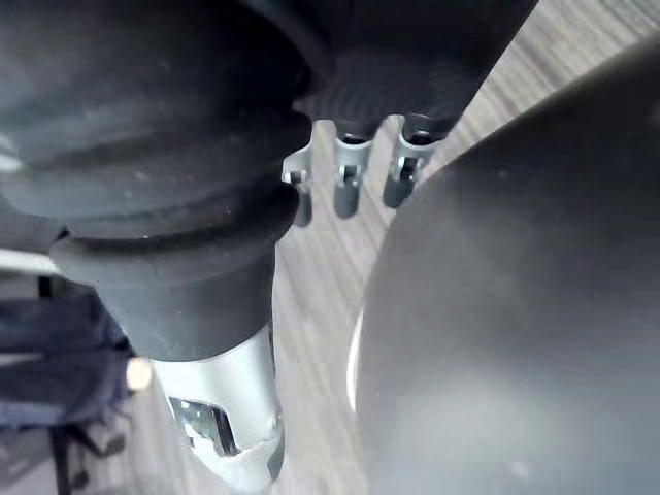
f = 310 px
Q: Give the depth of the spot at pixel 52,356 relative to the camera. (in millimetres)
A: 904 mm
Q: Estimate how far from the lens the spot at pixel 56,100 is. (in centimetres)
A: 3.6 cm
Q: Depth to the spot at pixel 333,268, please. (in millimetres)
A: 684 mm
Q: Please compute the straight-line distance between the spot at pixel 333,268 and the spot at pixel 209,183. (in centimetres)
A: 63.9 cm
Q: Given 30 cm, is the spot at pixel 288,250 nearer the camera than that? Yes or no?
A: no
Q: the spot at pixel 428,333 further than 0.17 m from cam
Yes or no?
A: no
